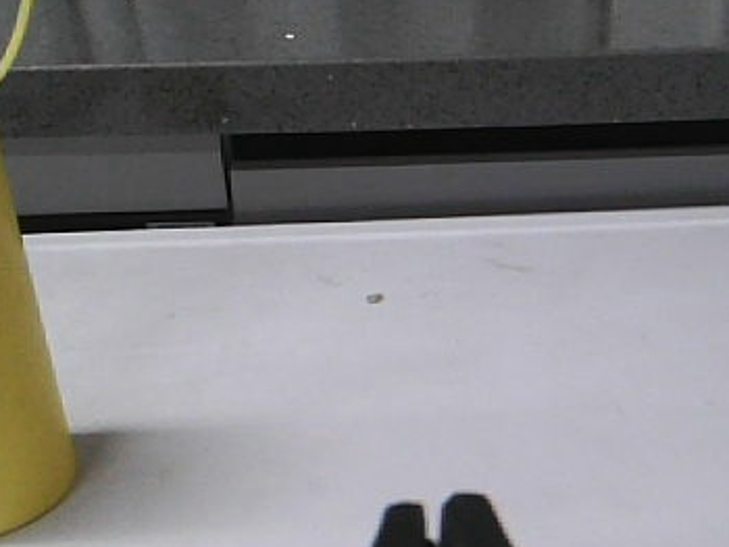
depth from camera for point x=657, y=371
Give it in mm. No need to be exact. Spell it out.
Four hundred forty-two millimetres.
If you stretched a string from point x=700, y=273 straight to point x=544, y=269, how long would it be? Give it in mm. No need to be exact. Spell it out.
Eighty millimetres.
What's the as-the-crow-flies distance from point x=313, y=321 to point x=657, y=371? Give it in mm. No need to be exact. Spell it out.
One hundred sixty-four millimetres.
